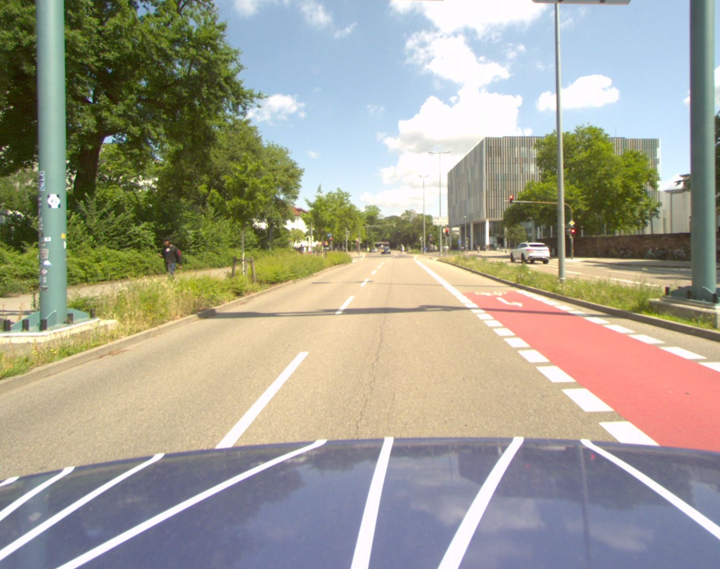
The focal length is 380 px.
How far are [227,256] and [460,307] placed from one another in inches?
754

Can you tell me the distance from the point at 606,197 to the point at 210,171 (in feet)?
129

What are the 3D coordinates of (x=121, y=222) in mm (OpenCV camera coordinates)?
(-9854, -2632, 16661)

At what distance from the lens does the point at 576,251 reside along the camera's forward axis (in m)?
43.2

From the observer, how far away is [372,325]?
318 inches

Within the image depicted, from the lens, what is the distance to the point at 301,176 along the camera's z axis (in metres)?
34.3

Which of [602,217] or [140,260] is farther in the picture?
[602,217]

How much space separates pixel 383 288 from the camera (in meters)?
14.2

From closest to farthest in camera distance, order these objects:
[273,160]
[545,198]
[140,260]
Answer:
[140,260] → [273,160] → [545,198]

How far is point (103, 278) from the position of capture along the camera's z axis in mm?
15041

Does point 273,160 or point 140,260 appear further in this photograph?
point 273,160

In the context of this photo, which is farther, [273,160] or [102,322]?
[273,160]

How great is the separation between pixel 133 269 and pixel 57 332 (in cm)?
1124

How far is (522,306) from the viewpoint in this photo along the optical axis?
9352 mm

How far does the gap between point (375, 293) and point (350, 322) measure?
15.3ft

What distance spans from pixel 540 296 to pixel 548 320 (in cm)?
291

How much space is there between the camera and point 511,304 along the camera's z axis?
31.6ft

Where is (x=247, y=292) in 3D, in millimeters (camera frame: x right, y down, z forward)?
(-3323, 197, 11871)

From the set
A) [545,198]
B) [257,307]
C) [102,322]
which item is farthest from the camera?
[545,198]

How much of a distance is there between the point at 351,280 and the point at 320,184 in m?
11.5

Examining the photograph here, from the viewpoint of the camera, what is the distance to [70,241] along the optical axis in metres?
14.3

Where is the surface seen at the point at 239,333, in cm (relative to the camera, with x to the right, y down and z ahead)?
(-232, 92, 786)

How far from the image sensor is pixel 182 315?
8.69 meters
